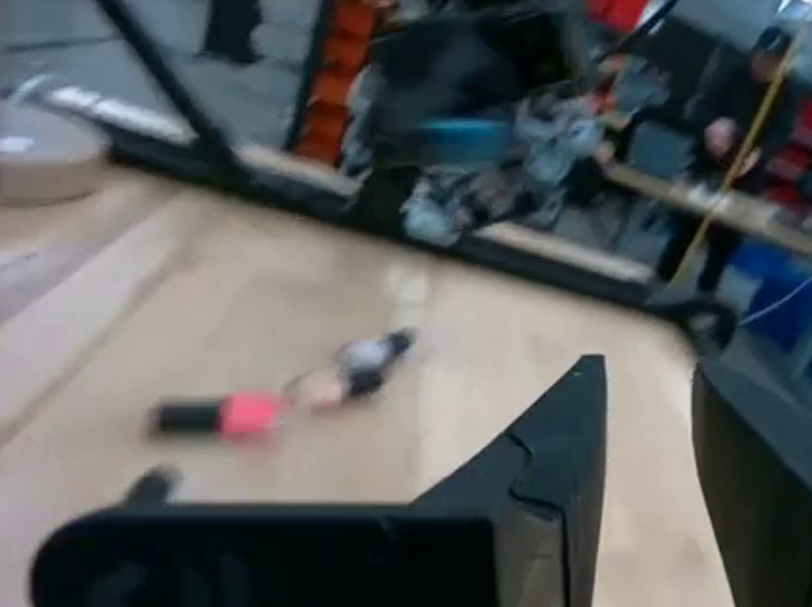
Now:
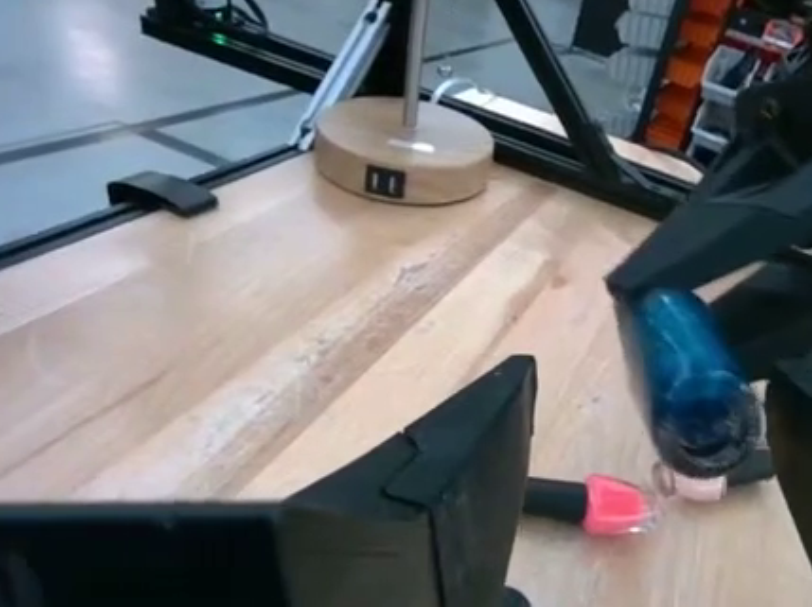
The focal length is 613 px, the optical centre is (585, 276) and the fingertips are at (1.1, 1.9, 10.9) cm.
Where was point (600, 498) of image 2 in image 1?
[242, 411]
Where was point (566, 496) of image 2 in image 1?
[206, 410]
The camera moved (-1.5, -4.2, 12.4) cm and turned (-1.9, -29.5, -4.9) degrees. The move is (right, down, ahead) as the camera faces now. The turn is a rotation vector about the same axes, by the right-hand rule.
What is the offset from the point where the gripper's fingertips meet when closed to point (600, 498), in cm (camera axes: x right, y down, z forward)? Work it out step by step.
In image 1: (242, 411)
Lens distortion: small
With the camera's turn undone = (242, 411) rotated by (1.9, 29.5, 4.9) degrees = (581, 360)
Parallax in y = 360 − 498 = -138 px
Pixels from centre = 360 − 276 = 84 px
Depth = (focal length × move down − pixels from centre × move ahead) ÷ parallax = (613 × (-4.2) − 84 × 12.4) ÷ (-138) = (-2574.6 − 1041.6) ÷ (-138) = -3616.2 ÷ (-138) = 26.2 cm
Right of the camera = (x − centre x) × depth ÷ focal length = (600 − 585) × 26.2 ÷ 613 = 0.6 cm
Down from the camera = (y − centre y) × depth ÷ focal length = (498 − 276) × 26.2 ÷ 613 = 9.5 cm
From the fingertips = (right, down, depth) − fingertips = (0.6, 9.5, 26.2) − (1.1, 1.9, 10.9) = (-0.5, 7.6, 15.3) cm
Would closing now pinch that exact spot? no
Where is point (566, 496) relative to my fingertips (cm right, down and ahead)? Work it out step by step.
In image 1: (206, 410)
Lens distortion: small
With the camera's turn undone = (206, 410) rotated by (1.9, 29.5, 4.9) degrees = (555, 355)
Parallax in y = 355 − 496 = -141 px
Pixels from centre = 355 − 276 = 79 px
Depth = (focal length × move down − pixels from centre × move ahead) ÷ parallax = (613 × (-4.2) − 79 × 12.4) ÷ (-141) = (-2574.6 − 979.6) ÷ (-141) = -3554.2 ÷ (-141) = 25.2 cm
Right of the camera = (x − centre x) × depth ÷ focal length = (566 − 585) × 25.2 ÷ 613 = -0.8 cm
Down from the camera = (y − centre y) × depth ÷ focal length = (496 − 276) × 25.2 ÷ 613 = 9.0 cm
From the fingertips = (right, down, depth) − fingertips = (-0.8, 9.0, 25.2) − (1.1, 1.9, 10.9) = (-1.9, 7.1, 14.3) cm
Would closing now pinch that exact spot? no
